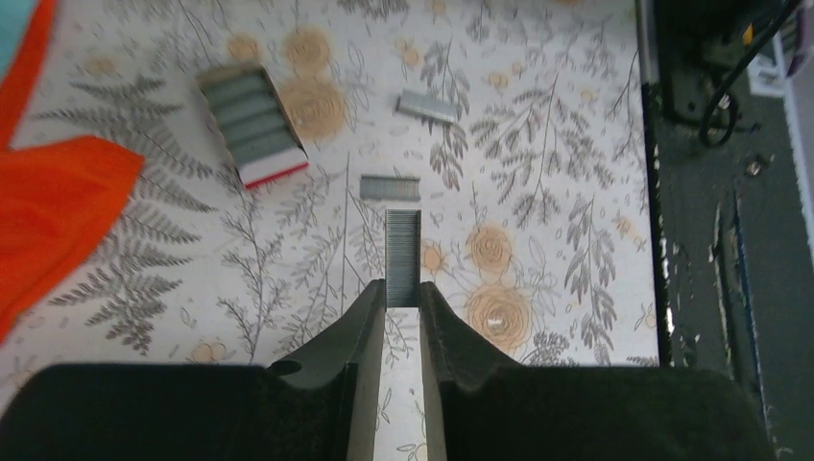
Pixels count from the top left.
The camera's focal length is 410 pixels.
1. how wide the small box at (261, 141) is?
Just about 3.9 centimetres.
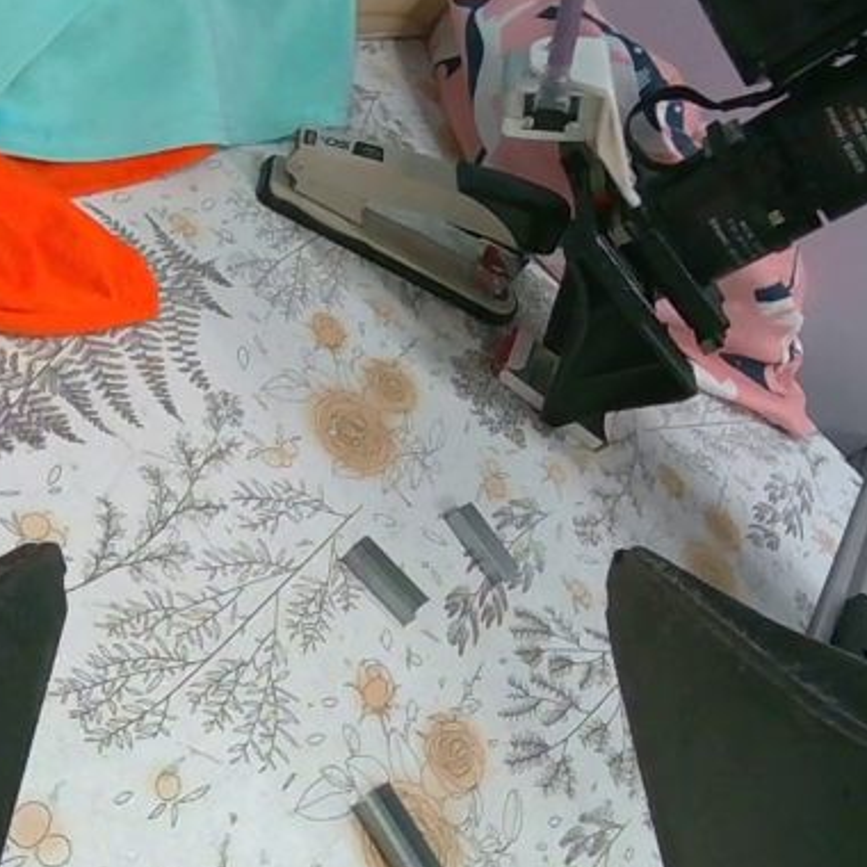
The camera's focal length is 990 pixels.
2. how wide the stapler at (450, 222) is?
Just about 5.9 centimetres.
